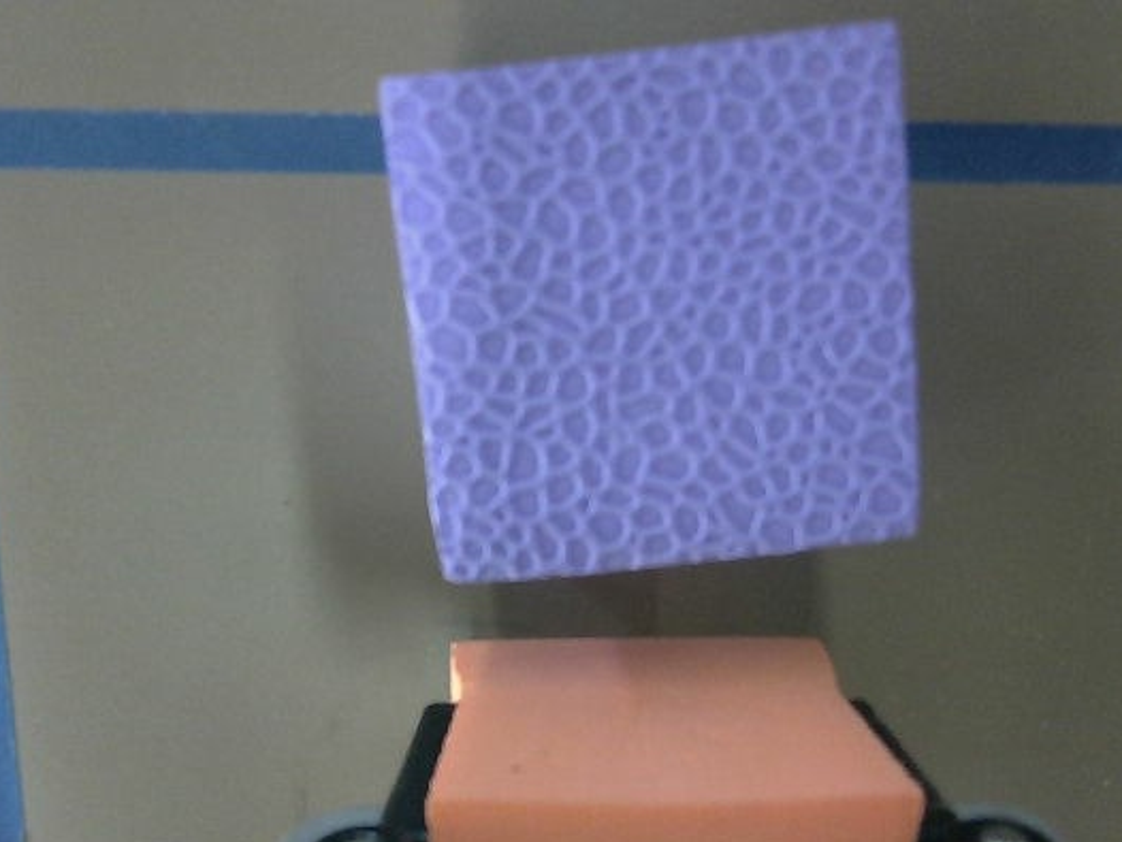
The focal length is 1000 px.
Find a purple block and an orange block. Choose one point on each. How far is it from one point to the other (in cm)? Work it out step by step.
Purple block: pixel (658, 297), depth ≈ 11.4 cm
Orange block: pixel (668, 802), depth ≈ 11.1 cm
Offset across the image ≈ 5.7 cm
Depth offset = 11.4 − 11.1 = 0.3 cm
Distance = √(offset across the image² + depth offset²) = √(5.7² + 0.3²) = 5.7 cm
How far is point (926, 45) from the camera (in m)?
0.17
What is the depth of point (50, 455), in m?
0.18
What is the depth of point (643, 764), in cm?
11.9
